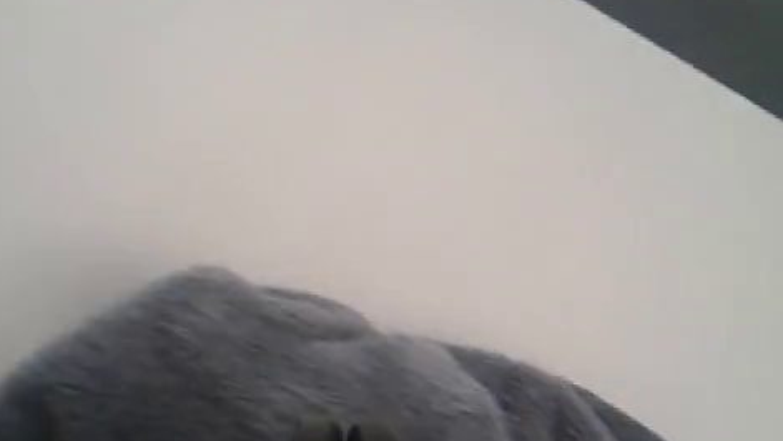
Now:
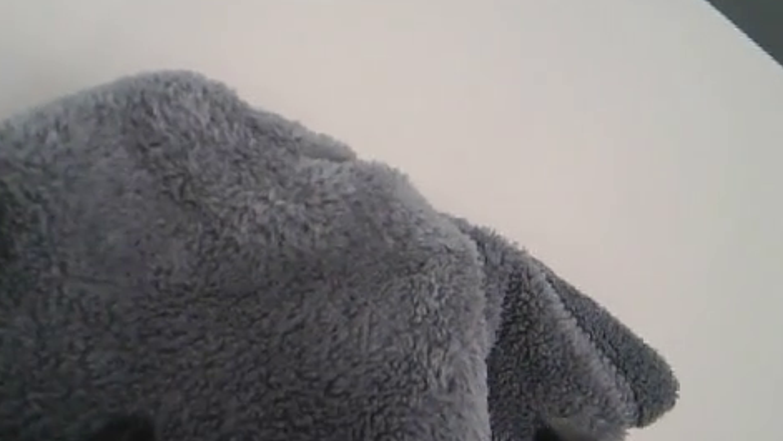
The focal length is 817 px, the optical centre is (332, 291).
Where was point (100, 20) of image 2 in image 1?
[148, 196]
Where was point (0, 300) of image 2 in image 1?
out of view
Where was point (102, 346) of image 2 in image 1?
out of view
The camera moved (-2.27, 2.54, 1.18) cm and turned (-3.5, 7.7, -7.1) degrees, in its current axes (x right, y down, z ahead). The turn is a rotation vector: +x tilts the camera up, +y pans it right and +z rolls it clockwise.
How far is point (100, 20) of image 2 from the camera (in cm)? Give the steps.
Same point in image 1: (148, 196)
Lens distortion: small
Corrected for the turn = (148, 196) rotated by (3.5, -7.7, 7.1) degrees = (43, 110)
Parallax in y = 110 − 20 = 90 px
Pixels from centre = 110 − 291 = -181 px
Depth = (focal length × move down − pixels from centre × move ahead) ÷ parallax = (817 × 2.54 − (-181) × 1.18) ÷ 90 = (2075.18 − (-213.58)) ÷ 90 = 2288.76 ÷ 90 = 25.4 cm
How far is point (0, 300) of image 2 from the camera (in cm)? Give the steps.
Same point in image 1: out of view, so can't triangulate
Depth ≈ 15.1 cm
